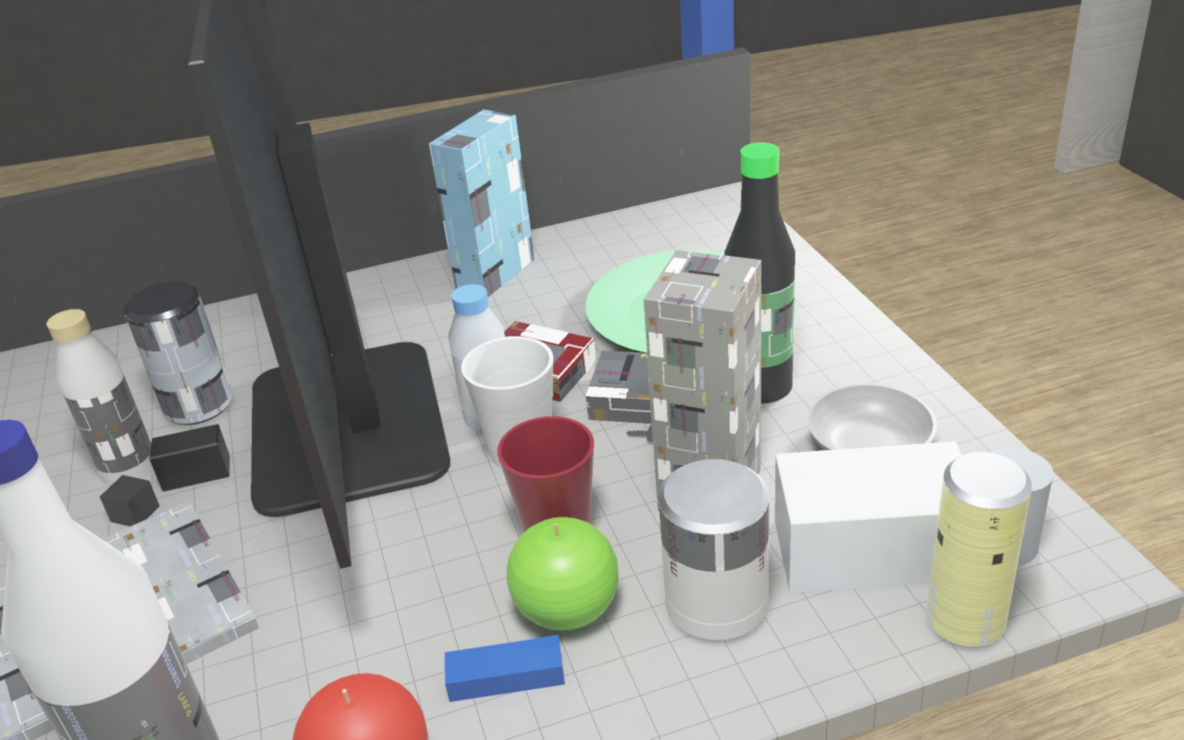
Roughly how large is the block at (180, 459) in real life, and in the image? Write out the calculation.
Real size ≈ 6.3 cm
Edges: (151, 466), (226, 449)
Size in the image = √((226 - 151)² + (466 - 449)²) = 77 px
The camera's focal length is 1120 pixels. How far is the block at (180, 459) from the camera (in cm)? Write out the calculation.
Depth = focal length × real size / size in the image = 1120 × 6.3 / 77 = 91.6 cm
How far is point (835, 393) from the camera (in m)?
0.965
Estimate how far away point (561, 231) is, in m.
1.300
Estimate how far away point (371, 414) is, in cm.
99.3
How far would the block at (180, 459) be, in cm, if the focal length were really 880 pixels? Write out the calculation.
Depth = focal length × real size / size in the image = 880 × 6.3 / 77 = 72.0 cm
